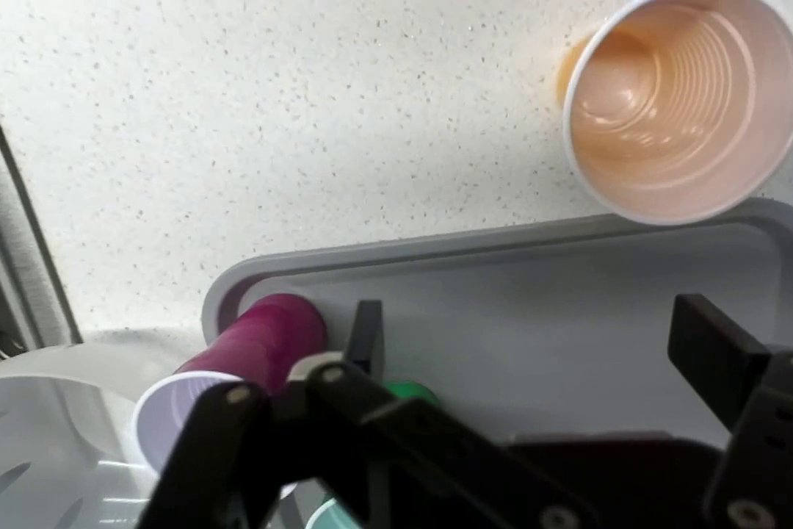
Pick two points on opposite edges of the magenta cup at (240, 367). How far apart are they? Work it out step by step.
Physical size ≈ 13.3 cm
Edges: (140, 449), (315, 308)
Apparent size = √((315 - 140)² + (449 - 308)²) = 225 px
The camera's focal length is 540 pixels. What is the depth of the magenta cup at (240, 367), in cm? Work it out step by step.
Depth = focal length · physical size / apparent size = 540 · 13.3 / 225 = 31.9 cm
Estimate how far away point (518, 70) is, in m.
0.32
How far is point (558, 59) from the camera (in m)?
0.31
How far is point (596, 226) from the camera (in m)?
0.34
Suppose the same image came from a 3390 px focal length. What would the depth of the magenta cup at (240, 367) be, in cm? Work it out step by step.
Depth = focal length · physical size / apparent size = 3390 · 13.3 / 225 = 200.4 cm
